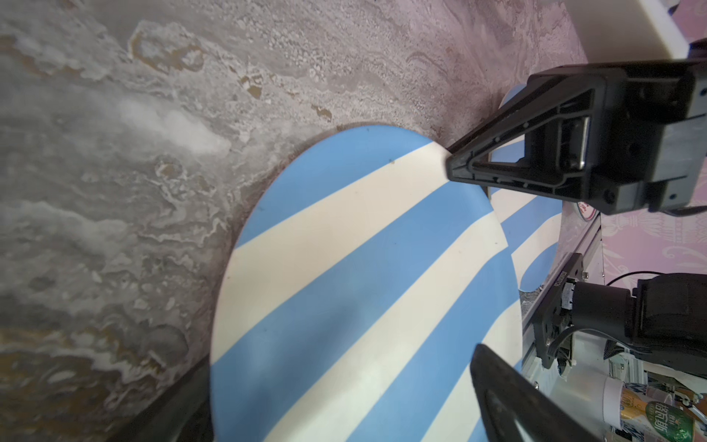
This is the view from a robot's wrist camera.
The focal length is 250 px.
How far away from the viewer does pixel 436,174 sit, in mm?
167 mm
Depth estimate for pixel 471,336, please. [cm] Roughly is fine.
18 cm
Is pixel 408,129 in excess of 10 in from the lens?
no
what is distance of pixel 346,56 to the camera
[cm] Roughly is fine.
13 cm
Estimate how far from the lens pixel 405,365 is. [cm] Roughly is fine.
14 cm
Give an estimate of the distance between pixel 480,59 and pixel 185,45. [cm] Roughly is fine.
23 cm
